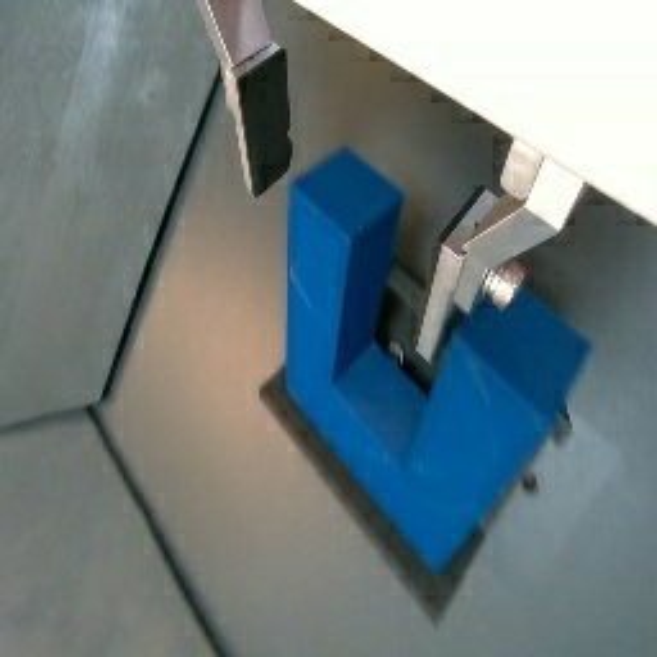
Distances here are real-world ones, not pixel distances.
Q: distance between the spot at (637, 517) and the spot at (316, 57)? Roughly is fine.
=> 24 cm
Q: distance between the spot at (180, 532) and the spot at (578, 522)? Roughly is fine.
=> 26 cm
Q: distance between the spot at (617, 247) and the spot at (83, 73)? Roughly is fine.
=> 32 cm
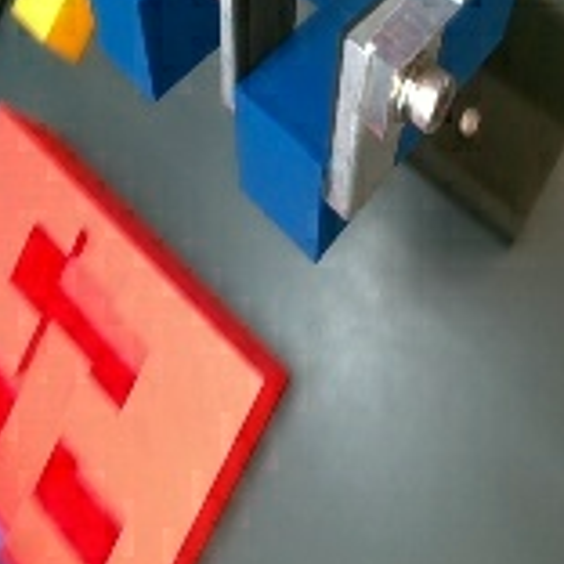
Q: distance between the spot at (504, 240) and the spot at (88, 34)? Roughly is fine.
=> 31 cm
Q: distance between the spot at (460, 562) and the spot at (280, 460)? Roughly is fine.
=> 11 cm
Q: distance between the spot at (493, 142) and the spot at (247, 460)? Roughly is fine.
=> 20 cm
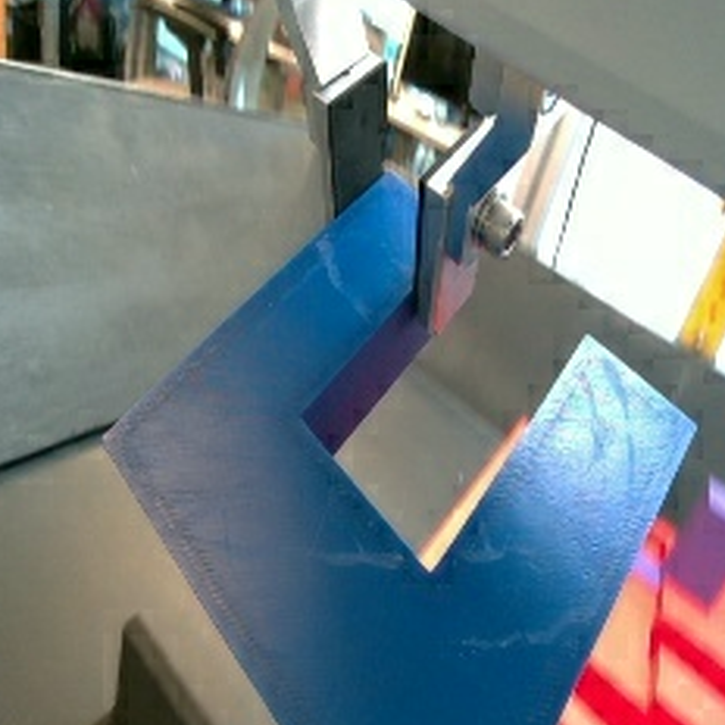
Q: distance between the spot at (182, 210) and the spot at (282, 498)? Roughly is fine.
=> 34 cm
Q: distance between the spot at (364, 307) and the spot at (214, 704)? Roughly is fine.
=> 17 cm
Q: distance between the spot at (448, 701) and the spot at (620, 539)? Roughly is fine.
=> 6 cm
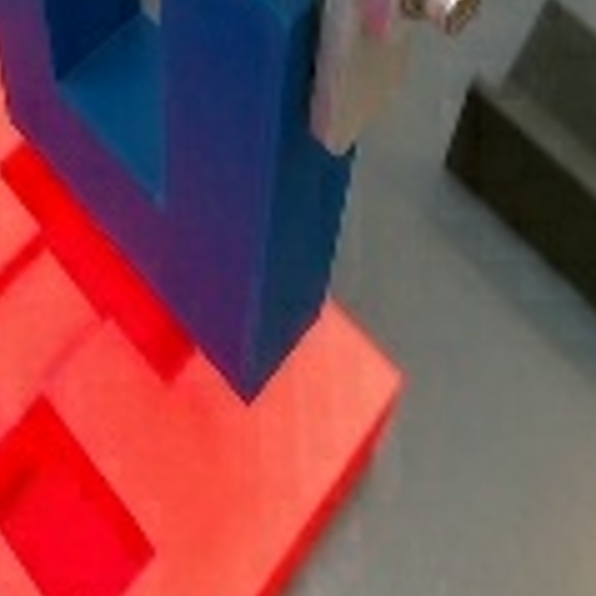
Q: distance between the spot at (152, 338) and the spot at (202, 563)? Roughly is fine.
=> 8 cm
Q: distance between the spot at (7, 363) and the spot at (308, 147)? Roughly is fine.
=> 18 cm
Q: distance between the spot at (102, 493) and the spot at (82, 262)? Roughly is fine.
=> 9 cm
